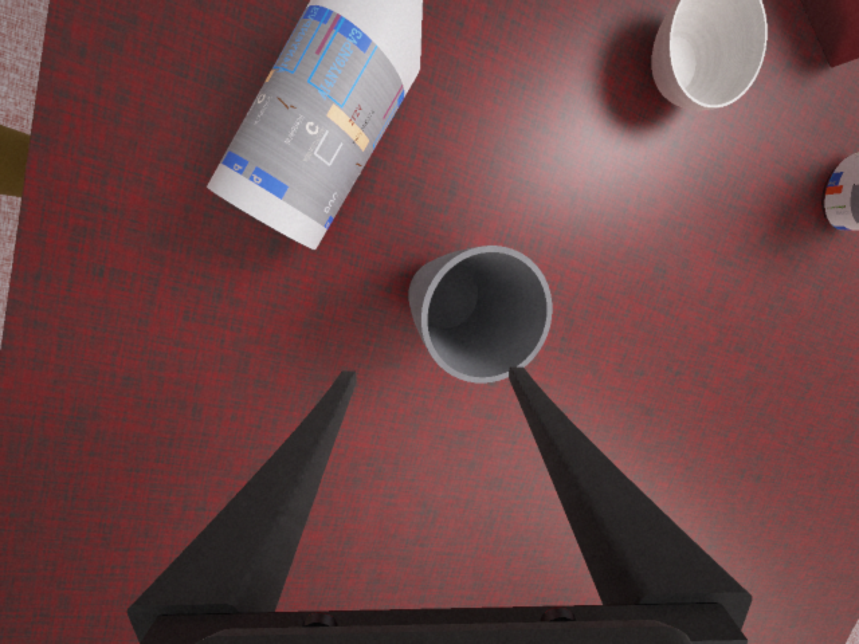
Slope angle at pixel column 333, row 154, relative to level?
~34°
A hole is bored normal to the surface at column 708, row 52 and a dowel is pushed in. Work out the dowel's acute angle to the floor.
~46°
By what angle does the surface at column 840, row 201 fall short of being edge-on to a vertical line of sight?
~0°
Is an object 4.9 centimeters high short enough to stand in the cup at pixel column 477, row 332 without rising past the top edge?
yes
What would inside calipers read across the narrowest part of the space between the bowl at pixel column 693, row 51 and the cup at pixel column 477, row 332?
~18.6 centimeters
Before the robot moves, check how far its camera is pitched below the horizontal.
~72°
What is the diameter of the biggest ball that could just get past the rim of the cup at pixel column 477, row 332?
~7.0 centimeters
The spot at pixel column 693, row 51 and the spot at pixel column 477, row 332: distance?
~29.0 centimeters
